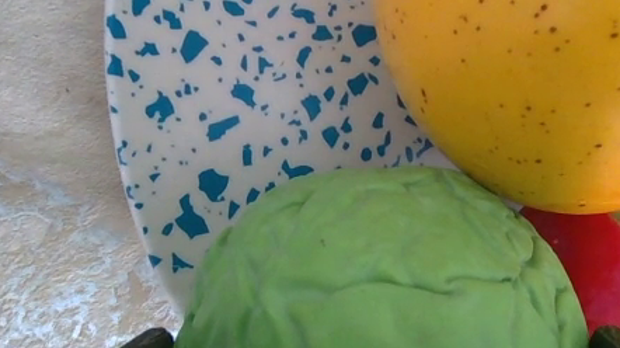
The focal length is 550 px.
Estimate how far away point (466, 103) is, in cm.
7.9
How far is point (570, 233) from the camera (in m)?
0.118
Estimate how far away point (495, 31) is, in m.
0.070
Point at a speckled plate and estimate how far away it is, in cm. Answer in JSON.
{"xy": [248, 83], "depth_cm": 11.8}
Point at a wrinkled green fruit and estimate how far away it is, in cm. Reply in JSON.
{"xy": [383, 337], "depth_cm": 7.0}
